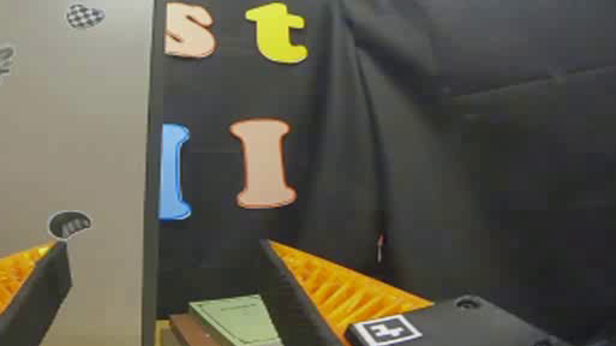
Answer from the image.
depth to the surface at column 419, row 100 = 36 inches
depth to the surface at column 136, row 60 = 15 inches
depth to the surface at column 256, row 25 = 46 inches
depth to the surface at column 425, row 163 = 35 inches
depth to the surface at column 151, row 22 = 15 inches
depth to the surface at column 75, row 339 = 12 inches
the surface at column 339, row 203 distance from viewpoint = 42 inches
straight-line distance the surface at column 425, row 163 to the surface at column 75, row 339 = 31 inches
